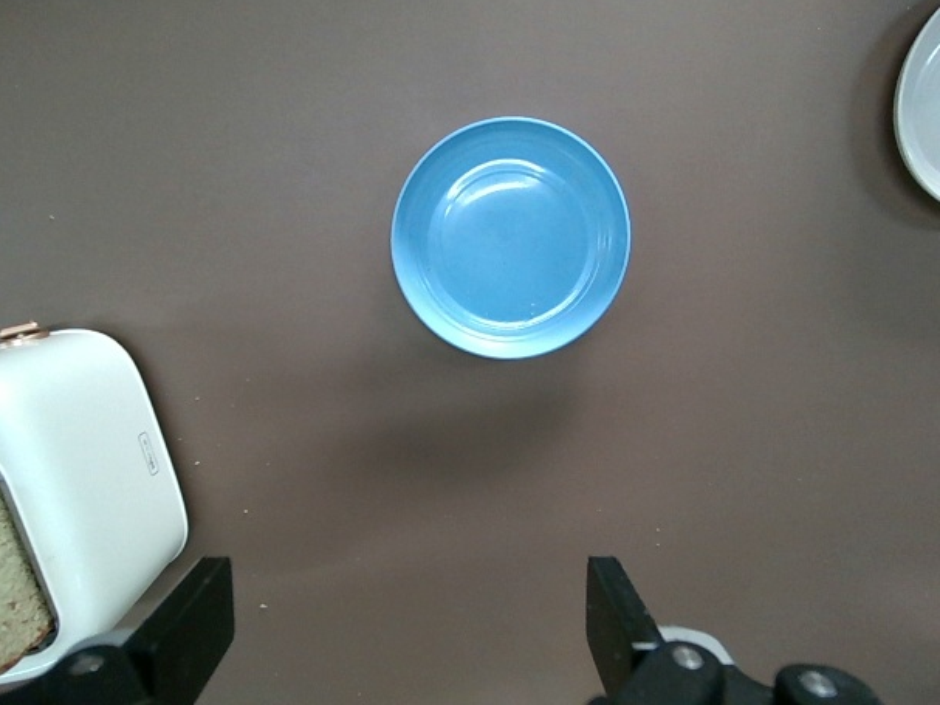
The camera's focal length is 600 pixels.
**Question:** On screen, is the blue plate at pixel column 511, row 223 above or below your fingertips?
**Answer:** Above.

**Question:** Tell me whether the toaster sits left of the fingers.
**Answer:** Yes.

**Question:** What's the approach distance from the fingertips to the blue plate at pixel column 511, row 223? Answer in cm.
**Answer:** 36.2 centimetres.

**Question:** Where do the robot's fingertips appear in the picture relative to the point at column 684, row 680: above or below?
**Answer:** Above.

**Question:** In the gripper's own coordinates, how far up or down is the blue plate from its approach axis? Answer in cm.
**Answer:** Up 13.0 centimetres.

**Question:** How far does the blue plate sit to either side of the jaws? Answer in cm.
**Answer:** Right 6.2 centimetres.

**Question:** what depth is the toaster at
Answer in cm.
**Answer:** 41.2 centimetres.

